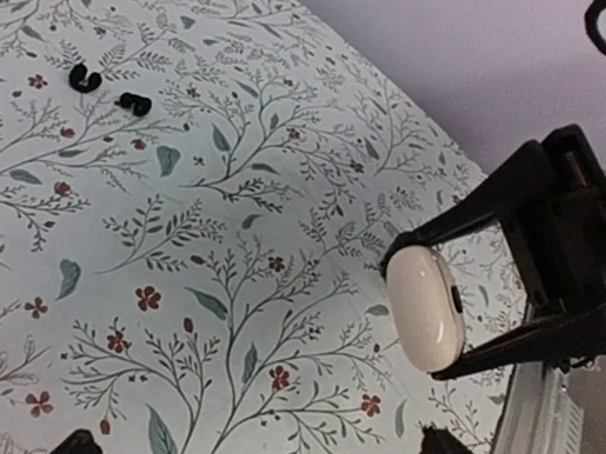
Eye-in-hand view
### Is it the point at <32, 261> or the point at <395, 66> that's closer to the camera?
The point at <32, 261>

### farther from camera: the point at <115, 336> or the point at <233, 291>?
The point at <233, 291>

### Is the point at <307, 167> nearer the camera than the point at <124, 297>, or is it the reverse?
The point at <124, 297>

